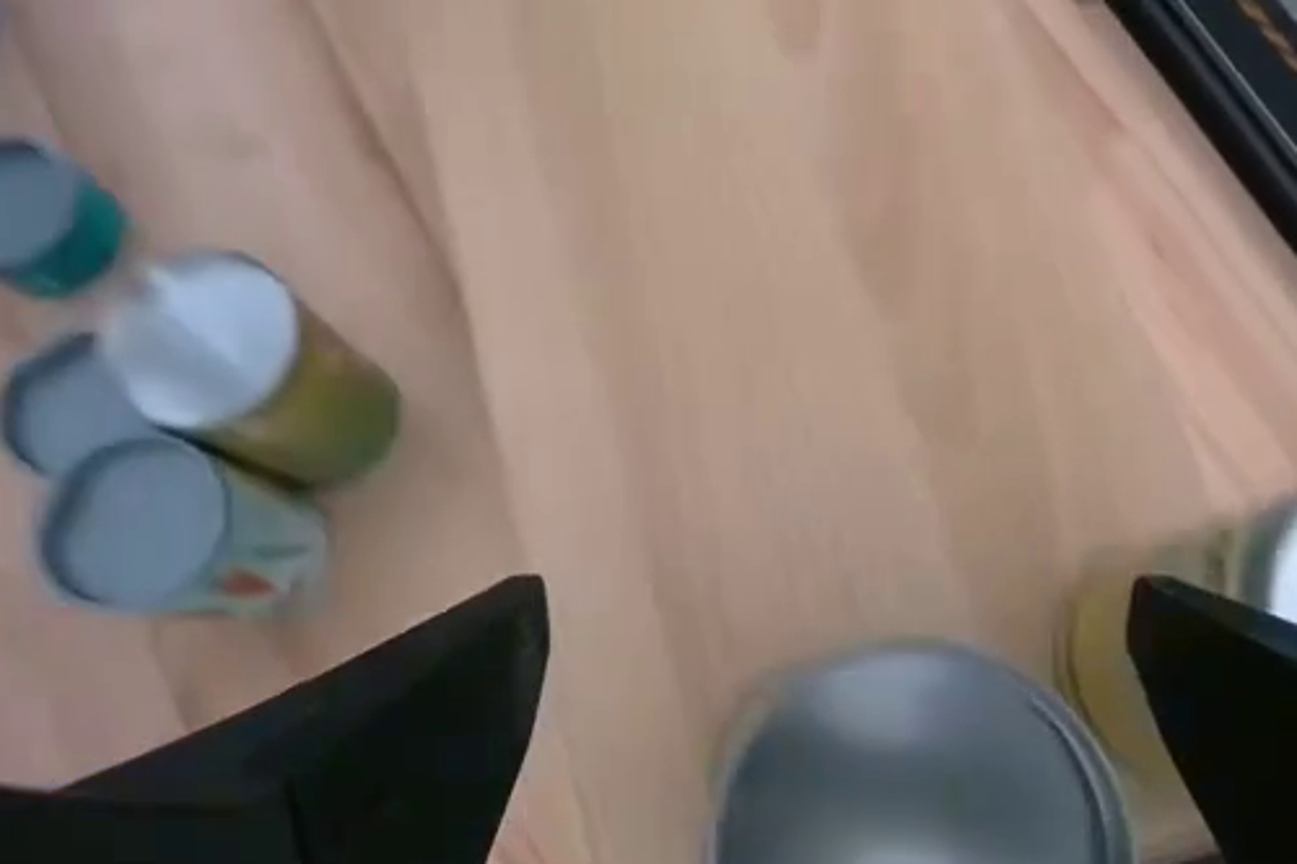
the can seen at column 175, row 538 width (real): 6.0 cm
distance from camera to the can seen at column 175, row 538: 29.2 cm
